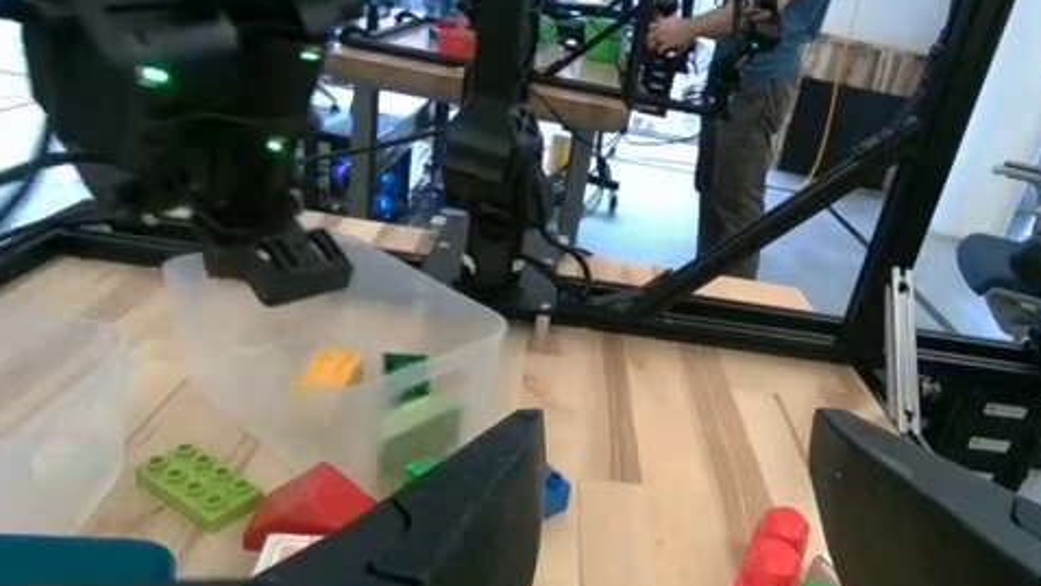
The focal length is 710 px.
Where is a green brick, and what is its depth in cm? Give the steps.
Location: (181, 475)
Opposite edges: (181, 510), (215, 460)
Span in the image = sqrt((215 - 181)^2 + (510 - 460)^2) = 60 px
Actual span ≈ 3.4 cm
Depth = focal length * actual span / span in the image = 710 * 3.4 / 60 = 40.2 cm
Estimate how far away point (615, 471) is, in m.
0.48
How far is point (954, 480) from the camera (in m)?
0.08
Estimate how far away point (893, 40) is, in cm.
417.8
